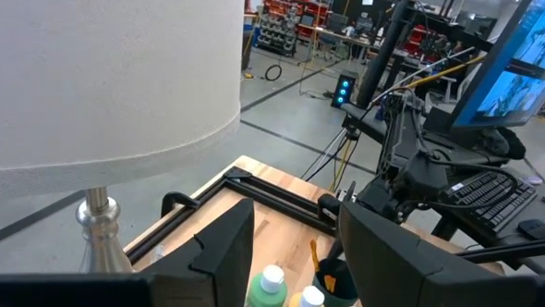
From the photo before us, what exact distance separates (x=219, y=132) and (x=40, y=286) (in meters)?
0.184

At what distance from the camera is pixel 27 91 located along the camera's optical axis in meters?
0.129

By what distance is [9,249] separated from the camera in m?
1.424

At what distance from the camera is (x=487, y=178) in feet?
3.058

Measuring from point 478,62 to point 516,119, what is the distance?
0.273 meters

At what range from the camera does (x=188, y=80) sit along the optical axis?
0.177 meters

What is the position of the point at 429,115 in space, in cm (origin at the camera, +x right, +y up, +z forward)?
(52.2, 12.8, 100.0)

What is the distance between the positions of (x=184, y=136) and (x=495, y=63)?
0.800m

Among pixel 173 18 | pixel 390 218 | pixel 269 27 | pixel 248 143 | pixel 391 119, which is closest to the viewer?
pixel 173 18

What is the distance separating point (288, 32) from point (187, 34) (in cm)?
574.9

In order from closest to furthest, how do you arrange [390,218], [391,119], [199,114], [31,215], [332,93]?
1. [199,114]
2. [390,218]
3. [391,119]
4. [31,215]
5. [332,93]

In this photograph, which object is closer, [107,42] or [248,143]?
[107,42]

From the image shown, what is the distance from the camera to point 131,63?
0.150m

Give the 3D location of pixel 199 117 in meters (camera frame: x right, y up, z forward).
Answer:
(-0.047, 0.023, 0.192)

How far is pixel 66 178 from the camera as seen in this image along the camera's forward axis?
0.483 feet

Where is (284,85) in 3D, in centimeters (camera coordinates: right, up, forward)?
(18.0, 108.0, 480.1)

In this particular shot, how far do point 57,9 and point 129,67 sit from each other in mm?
35

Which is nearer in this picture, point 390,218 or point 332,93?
point 390,218

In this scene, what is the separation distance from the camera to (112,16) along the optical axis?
0.453ft

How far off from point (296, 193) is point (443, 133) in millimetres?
557

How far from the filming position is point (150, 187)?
6.660 ft

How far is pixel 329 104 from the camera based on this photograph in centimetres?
447.5

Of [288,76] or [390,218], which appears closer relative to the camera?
[390,218]
